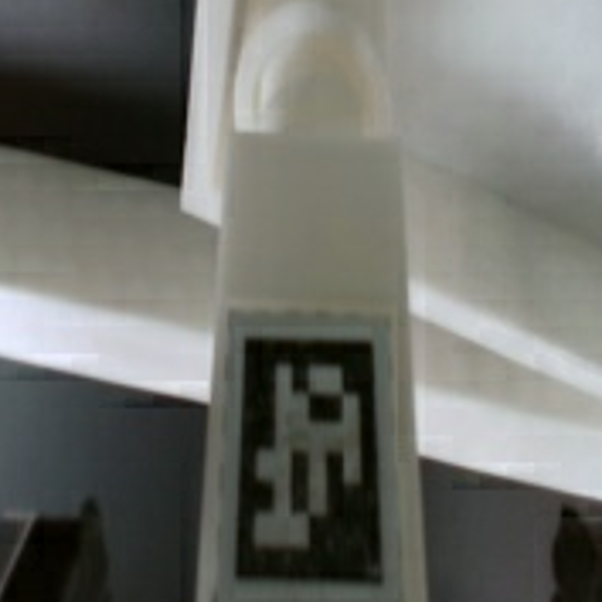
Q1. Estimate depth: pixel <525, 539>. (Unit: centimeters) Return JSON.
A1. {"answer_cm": 25}

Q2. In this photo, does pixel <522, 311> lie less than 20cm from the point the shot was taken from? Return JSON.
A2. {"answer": true}

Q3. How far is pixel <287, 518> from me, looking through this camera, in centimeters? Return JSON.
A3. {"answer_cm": 8}

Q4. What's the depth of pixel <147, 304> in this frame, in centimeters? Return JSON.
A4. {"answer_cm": 15}

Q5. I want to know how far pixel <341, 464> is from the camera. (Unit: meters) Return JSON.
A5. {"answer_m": 0.08}

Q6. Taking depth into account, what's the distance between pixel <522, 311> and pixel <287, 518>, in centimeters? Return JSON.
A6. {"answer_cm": 9}

